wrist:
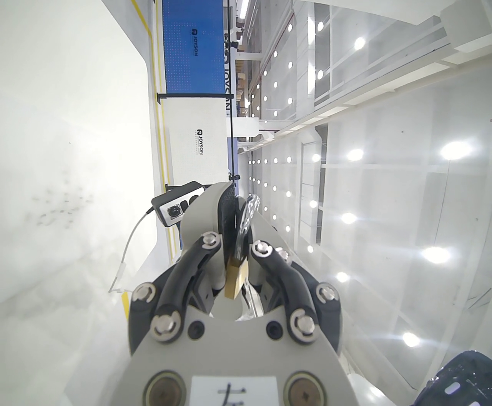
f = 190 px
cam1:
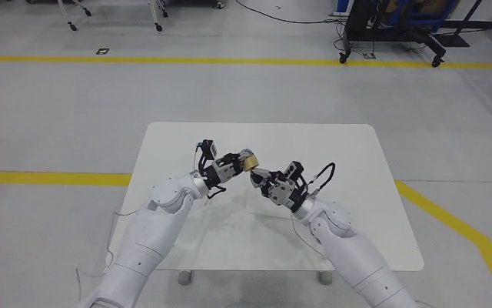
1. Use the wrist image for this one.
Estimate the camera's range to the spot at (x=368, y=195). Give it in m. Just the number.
4.01
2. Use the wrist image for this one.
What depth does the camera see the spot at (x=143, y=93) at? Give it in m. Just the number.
0.51
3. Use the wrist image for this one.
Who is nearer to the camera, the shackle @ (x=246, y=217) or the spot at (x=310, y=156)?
shackle @ (x=246, y=217)
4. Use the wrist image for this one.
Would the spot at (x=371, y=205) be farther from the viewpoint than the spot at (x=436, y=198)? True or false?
True
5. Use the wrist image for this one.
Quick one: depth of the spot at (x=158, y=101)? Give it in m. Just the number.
2.86
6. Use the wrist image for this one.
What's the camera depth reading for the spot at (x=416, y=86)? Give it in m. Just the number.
2.93
